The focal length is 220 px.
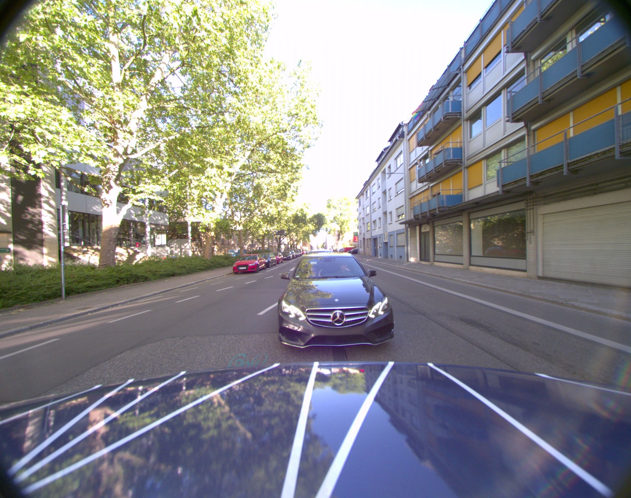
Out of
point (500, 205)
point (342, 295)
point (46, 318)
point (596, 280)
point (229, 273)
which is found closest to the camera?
point (342, 295)

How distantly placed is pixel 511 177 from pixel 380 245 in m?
23.9

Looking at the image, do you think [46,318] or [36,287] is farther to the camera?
[36,287]

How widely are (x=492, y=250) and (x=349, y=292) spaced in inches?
713

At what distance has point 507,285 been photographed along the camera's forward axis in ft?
28.3

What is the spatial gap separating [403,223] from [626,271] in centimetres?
1399

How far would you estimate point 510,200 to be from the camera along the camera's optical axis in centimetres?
989

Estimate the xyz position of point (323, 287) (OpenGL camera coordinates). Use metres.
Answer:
(0.13, -0.68, -4.19)

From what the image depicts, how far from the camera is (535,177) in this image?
7.42m

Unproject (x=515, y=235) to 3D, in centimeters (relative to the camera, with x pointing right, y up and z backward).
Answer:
(1495, 124, -1671)

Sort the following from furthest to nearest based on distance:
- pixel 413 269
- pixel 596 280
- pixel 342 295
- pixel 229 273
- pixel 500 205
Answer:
pixel 229 273
pixel 413 269
pixel 500 205
pixel 596 280
pixel 342 295

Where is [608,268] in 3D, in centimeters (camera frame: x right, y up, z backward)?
(888, -52, -675)

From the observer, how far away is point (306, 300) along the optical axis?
344 centimetres

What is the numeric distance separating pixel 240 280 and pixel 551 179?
13.8m

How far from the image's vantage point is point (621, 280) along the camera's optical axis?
21.1 ft

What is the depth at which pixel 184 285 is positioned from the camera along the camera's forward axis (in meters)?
11.4

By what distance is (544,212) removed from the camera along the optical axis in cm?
854

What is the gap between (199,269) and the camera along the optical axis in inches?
635

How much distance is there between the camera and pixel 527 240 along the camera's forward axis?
29.6ft

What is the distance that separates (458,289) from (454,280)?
1.86 m

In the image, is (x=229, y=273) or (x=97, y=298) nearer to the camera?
(x=97, y=298)

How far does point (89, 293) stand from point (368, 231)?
116 ft

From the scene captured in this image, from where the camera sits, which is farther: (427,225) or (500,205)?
(427,225)
